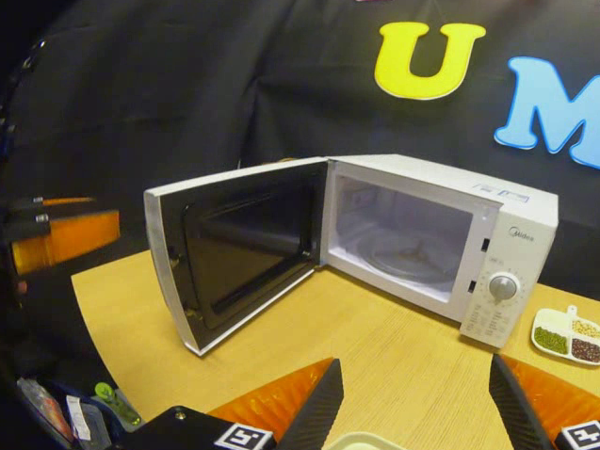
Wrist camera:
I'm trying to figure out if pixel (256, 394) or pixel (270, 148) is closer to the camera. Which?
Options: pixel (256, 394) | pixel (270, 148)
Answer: pixel (256, 394)
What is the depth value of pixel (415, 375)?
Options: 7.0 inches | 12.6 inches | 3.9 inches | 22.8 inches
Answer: 12.6 inches
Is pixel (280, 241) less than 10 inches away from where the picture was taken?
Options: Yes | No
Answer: No
